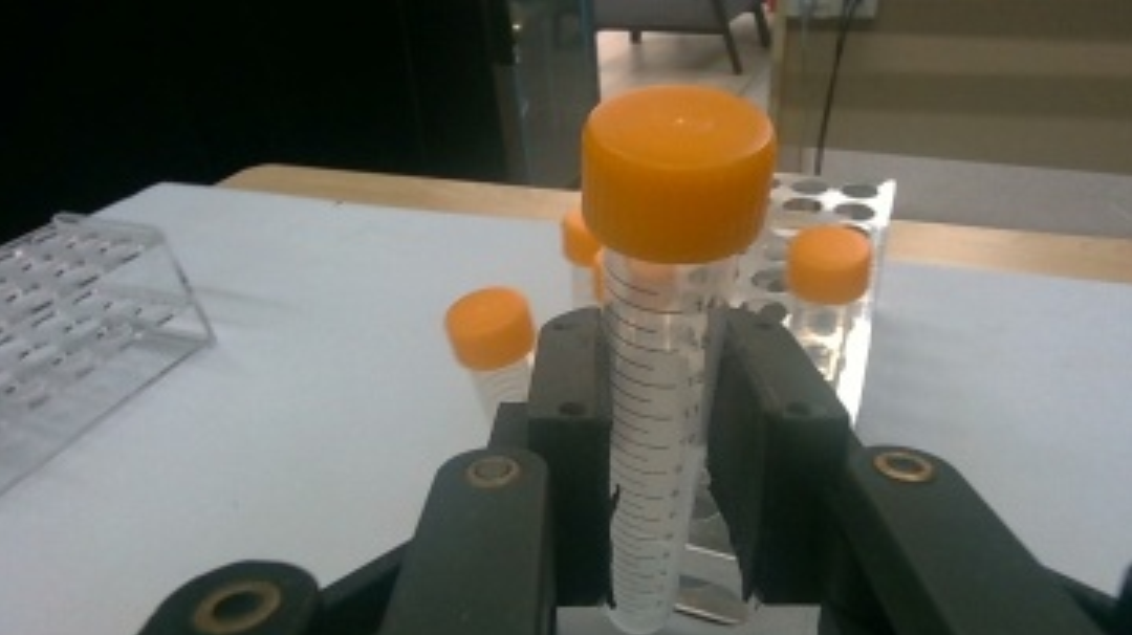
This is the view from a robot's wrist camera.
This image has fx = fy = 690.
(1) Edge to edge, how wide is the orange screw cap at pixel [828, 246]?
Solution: 1.9 cm
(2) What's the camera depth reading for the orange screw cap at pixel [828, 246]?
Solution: 17.1 cm
